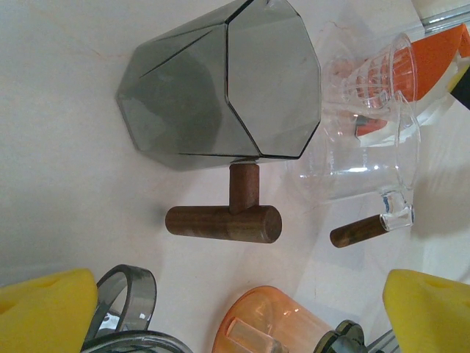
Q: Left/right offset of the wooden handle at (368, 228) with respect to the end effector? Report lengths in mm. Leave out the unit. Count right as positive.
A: 136
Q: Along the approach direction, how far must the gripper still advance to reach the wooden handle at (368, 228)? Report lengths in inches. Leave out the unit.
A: 7.0
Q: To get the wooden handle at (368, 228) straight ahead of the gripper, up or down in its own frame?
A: down
